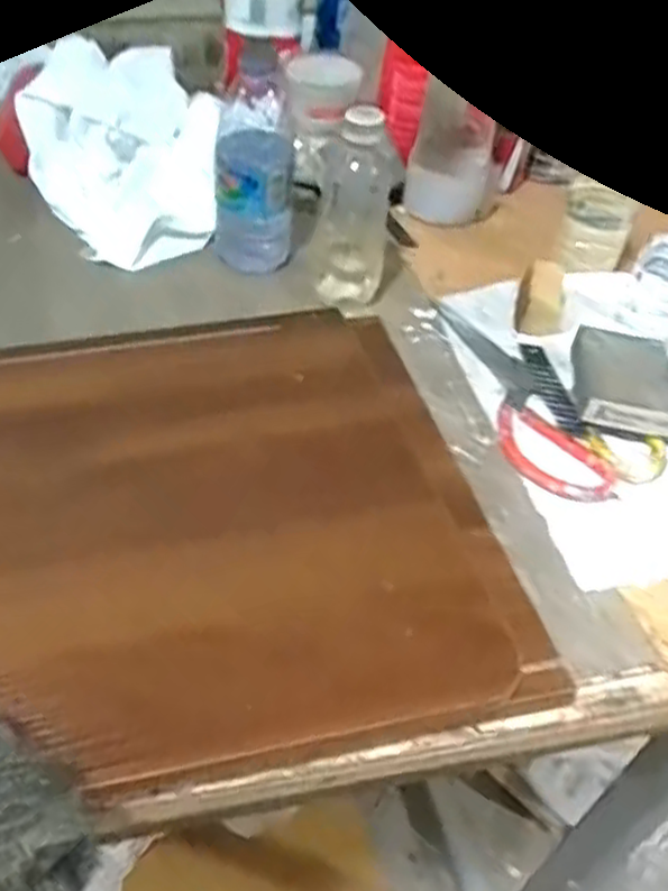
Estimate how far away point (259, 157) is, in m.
0.692
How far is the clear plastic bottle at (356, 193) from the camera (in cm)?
67.6
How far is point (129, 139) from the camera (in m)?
0.799
